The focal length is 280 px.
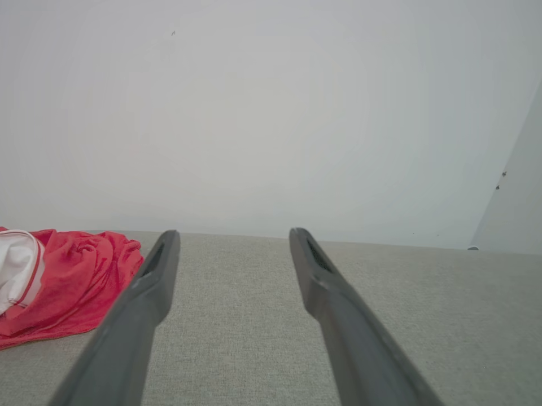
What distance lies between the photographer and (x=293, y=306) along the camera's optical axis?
0.321m

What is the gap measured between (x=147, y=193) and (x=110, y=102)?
18.8cm

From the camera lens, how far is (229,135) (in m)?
0.534

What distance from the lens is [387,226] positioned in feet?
2.249

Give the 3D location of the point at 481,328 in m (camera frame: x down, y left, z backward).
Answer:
(0.135, -0.224, -0.321)

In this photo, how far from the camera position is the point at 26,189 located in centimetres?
49.6

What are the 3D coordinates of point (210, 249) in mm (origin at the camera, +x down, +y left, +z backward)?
(71, 93, -420)

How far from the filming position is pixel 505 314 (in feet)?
1.137

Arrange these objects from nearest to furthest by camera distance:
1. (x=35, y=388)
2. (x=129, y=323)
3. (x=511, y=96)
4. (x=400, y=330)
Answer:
(x=129, y=323), (x=35, y=388), (x=400, y=330), (x=511, y=96)

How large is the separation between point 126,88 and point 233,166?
0.244 meters

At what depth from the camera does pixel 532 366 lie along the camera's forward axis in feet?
0.931

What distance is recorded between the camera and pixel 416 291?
367 mm

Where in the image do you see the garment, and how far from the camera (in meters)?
(73, 287), 0.247 meters

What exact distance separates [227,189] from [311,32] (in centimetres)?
33.3

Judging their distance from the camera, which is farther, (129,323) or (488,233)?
(488,233)

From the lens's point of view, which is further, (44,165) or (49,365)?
(44,165)

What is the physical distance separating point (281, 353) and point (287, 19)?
1.667ft

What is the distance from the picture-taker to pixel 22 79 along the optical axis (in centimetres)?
42.1
